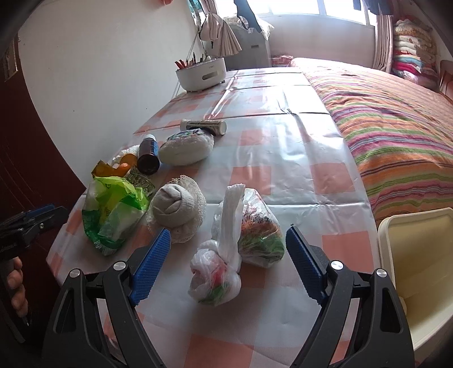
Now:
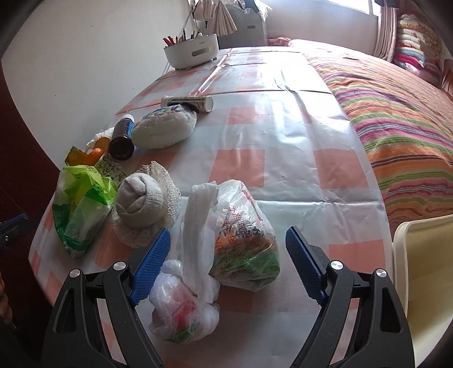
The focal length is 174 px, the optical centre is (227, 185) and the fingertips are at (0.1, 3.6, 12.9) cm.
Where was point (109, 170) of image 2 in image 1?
[136, 182]
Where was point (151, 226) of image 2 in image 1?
[182, 225]
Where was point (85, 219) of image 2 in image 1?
[120, 221]
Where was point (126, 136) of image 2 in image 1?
[152, 153]
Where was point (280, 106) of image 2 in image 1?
[283, 128]
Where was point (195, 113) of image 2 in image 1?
[212, 136]
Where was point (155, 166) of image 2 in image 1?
[184, 179]
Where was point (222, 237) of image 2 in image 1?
[244, 222]
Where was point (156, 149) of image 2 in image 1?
[180, 165]
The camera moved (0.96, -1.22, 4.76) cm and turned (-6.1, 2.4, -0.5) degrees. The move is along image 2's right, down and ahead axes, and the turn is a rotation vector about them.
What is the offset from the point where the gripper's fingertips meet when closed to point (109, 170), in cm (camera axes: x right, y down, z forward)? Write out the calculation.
Match in image 1: (136, 182)
Lens distortion: too large to triangulate
Estimated depth ≈ 21.3 cm
Right of the camera ≈ -17.5 cm
Down from the camera ≈ -2.3 cm
From the fingertips = (right, down, depth) - fingertips = (-17.5, -2.3, 21.3) - (0.1, 3.6, 12.9) = (-17.6, -5.9, 8.4) cm
If I closed now, would that point be between the fingertips? no
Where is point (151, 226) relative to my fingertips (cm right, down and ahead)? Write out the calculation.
Match in image 1: (182, 225)
Lens distortion: too large to triangulate
Estimated depth ≈ 13.9 cm
Right of the camera ≈ -6.7 cm
Down from the camera ≈ 3.5 cm
From the fingertips = (right, down, depth) - fingertips = (-6.7, 3.5, 13.9) - (0.1, 3.6, 12.9) = (-6.8, -0.1, 1.0) cm
If I closed now, would that point be between the fingertips? no
